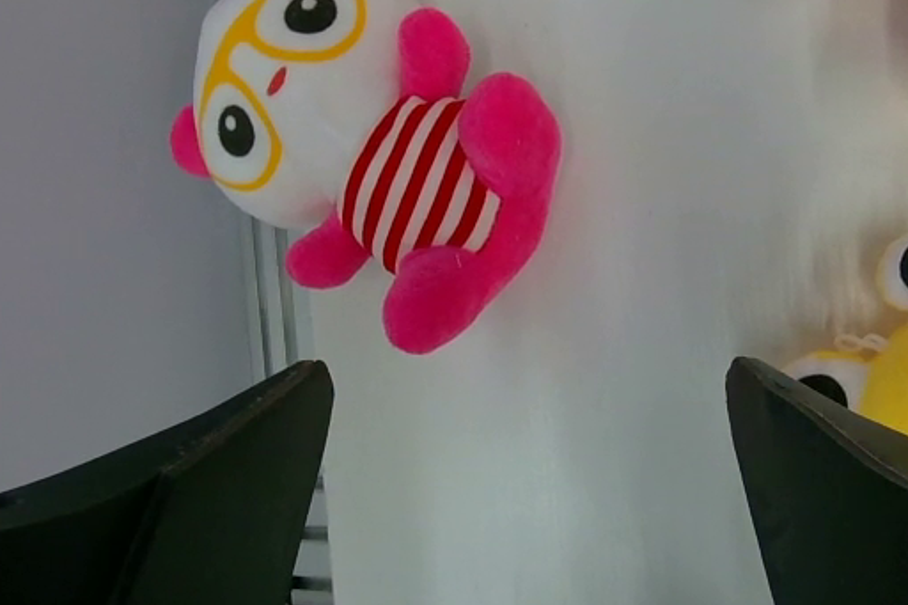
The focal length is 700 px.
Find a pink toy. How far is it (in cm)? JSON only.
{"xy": [332, 126], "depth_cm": 27.9}
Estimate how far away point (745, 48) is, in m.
0.298
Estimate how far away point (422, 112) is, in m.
0.283
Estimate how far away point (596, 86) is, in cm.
31.9
